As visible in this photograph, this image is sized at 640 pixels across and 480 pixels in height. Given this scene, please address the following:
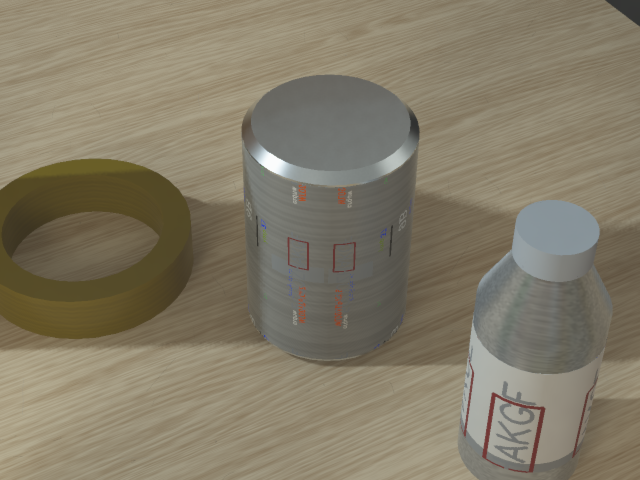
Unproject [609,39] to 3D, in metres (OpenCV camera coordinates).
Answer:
(0.174, -0.121, 0.781)

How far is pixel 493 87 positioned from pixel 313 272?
0.246m

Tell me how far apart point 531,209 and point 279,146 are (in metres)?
0.109

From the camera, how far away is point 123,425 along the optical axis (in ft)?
1.823

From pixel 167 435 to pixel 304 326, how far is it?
0.075 metres

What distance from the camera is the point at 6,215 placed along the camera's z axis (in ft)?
2.032

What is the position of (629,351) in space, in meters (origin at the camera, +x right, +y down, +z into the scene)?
(0.141, 0.051, 0.591)

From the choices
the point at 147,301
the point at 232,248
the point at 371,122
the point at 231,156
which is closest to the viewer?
the point at 371,122

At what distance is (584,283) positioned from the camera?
1.543ft

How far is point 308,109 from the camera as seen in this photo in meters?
0.541

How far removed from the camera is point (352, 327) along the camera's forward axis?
567 mm

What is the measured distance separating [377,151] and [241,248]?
5.50 inches

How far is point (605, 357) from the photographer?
588 millimetres

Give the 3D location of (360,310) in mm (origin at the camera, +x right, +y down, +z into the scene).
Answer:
(18, 31, 562)

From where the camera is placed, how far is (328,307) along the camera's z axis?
55.6cm

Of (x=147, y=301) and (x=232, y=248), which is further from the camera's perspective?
(x=232, y=248)

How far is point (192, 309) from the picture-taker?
608 millimetres

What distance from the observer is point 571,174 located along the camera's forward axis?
68.5cm

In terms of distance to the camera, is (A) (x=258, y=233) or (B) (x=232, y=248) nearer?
(A) (x=258, y=233)

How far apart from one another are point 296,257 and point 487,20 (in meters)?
0.312

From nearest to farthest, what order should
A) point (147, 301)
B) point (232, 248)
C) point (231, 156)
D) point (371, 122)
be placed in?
point (371, 122) < point (147, 301) < point (232, 248) < point (231, 156)

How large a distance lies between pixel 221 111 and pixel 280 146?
207 mm

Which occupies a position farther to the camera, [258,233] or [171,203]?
[171,203]
